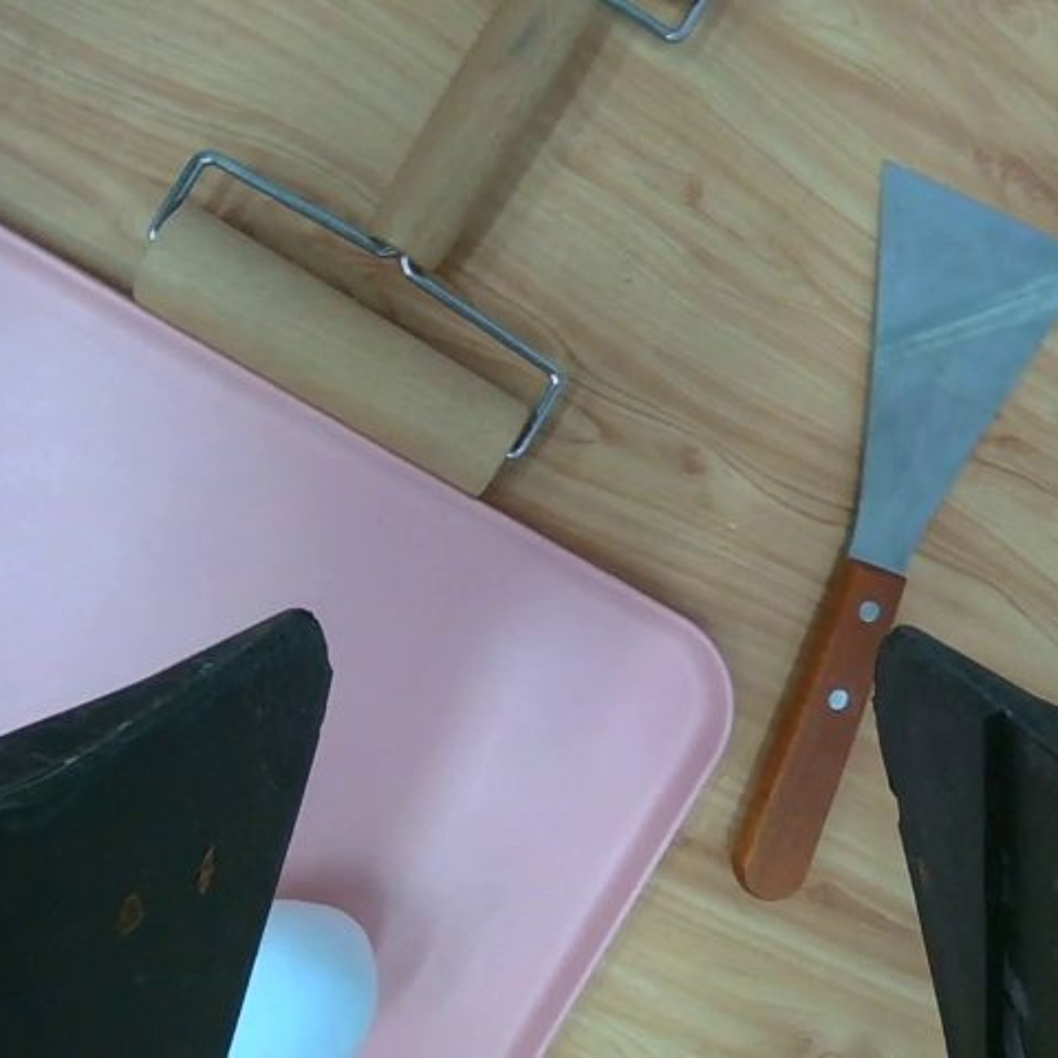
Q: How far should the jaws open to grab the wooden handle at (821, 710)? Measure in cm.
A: about 2.5 centimeters
